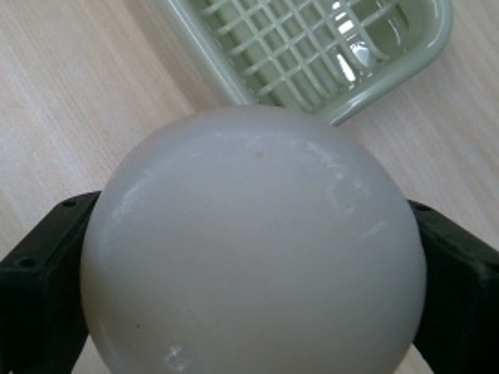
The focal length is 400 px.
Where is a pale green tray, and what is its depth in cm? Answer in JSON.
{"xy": [309, 35], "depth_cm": 15.6}
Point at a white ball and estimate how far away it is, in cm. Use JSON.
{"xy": [252, 263], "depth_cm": 6.8}
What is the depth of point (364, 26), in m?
0.15
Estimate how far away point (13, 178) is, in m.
0.18
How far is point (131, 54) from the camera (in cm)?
17.6
